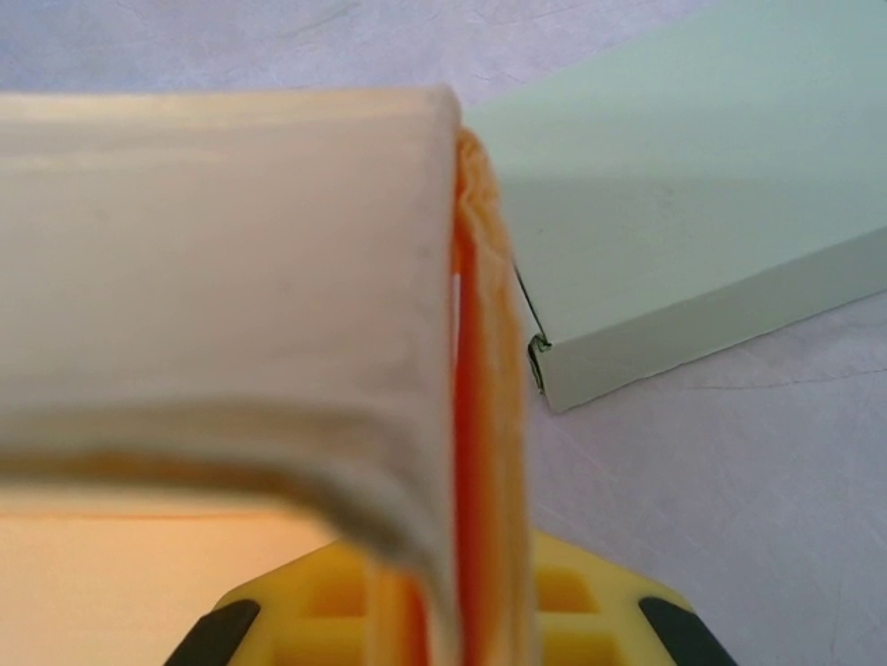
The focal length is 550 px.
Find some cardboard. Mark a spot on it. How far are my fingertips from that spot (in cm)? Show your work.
Where the fingertips would meet: pixel (445, 540), depth ≈ 9.3 cm
Cardboard: pixel (695, 174), depth ≈ 16.1 cm
Ahead = object depth − fingertip depth = 16.1 − 9.3 = 6.8 cm
Right of the fingertips ≈ 7.5 cm
Down from the fingertips ≈ -8.3 cm
Total distance = √(ahead² + right² + down²) = √(6.8² + 7.5² + (-8.3)²) = 13.1 cm
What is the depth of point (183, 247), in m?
0.139
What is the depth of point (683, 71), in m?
0.178
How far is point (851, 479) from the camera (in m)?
0.152
